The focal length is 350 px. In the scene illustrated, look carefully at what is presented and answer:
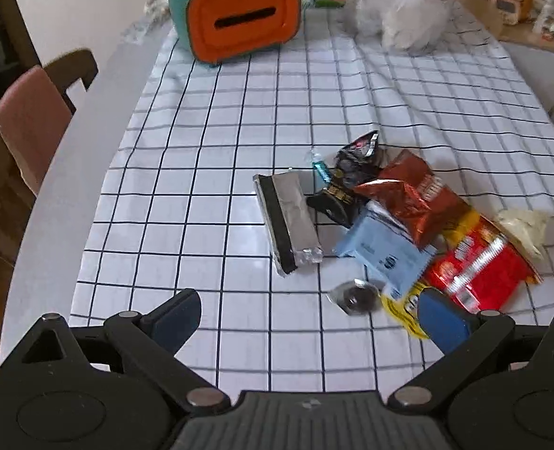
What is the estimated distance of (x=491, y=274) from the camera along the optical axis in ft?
0.973

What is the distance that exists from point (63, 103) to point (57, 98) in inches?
0.69

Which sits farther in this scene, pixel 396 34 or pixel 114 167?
pixel 396 34

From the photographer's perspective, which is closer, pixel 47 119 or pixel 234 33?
pixel 234 33

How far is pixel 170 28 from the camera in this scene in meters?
0.617

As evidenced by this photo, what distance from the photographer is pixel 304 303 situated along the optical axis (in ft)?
1.087

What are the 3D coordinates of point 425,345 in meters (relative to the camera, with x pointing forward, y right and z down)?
(0.302, 0.138, 0.116)

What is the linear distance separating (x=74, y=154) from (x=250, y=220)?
11.44 inches

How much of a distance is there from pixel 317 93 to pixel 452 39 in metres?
0.359

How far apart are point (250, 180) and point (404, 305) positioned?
0.219 m

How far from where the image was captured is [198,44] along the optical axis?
473 millimetres

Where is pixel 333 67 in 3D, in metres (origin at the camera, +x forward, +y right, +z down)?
(0.522, 0.086, -0.252)

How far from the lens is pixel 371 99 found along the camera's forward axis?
1.560ft

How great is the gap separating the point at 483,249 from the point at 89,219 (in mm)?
440

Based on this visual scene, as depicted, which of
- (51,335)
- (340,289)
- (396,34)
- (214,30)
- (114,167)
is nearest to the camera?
(51,335)

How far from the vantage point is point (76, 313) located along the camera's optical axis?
12.95 inches

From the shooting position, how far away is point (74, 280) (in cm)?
34.9

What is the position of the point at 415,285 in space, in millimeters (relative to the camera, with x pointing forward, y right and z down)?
(323, 134, 60)

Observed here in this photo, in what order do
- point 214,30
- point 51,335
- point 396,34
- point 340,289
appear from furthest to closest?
point 396,34, point 214,30, point 340,289, point 51,335

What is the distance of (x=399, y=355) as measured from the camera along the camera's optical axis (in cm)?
30.0

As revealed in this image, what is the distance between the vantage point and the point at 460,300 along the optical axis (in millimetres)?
306

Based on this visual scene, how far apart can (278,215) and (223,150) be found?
131mm

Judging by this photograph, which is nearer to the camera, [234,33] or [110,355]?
[110,355]
